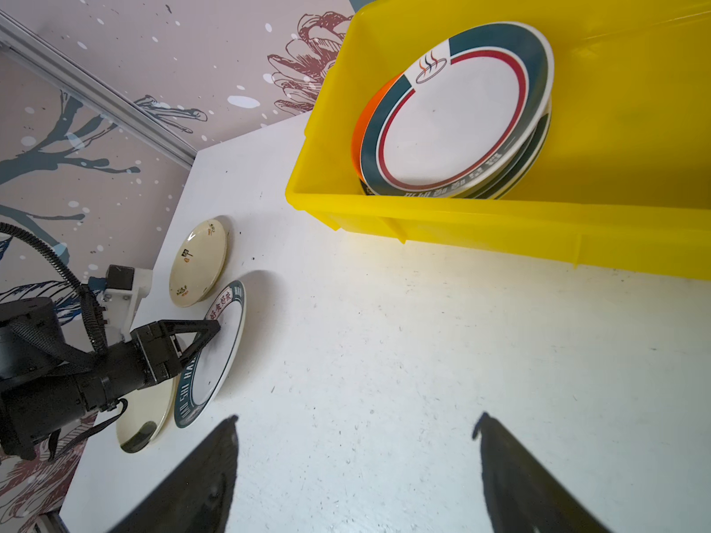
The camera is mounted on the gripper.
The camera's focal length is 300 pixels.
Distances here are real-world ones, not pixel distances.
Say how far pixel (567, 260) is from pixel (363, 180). Around 7.6 inches.
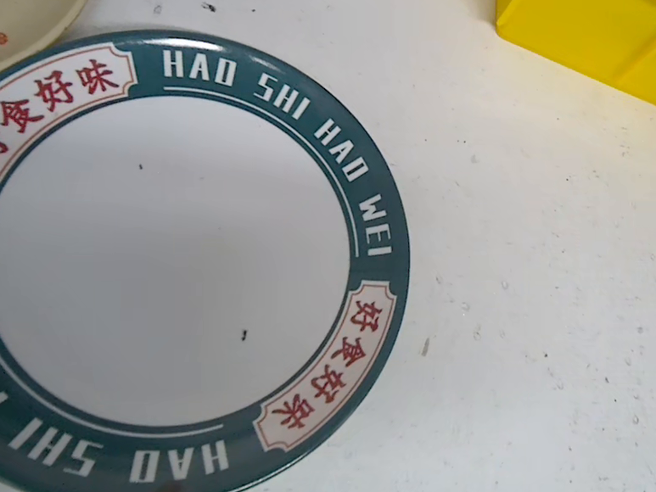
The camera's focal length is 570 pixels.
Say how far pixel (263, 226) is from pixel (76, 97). Around 3.5 inches.
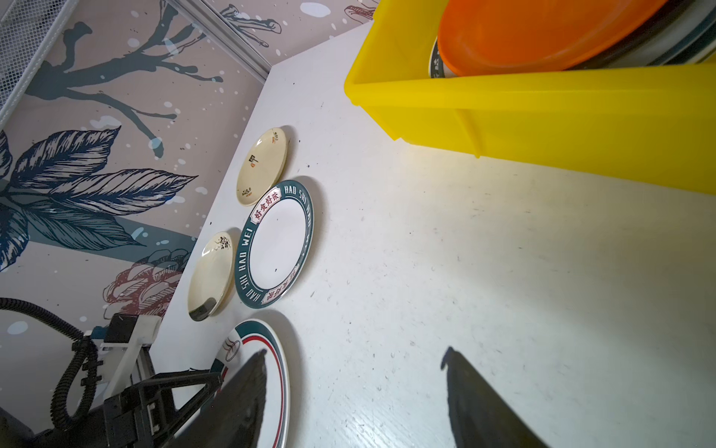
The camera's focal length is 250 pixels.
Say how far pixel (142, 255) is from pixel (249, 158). Around 13.7 inches.
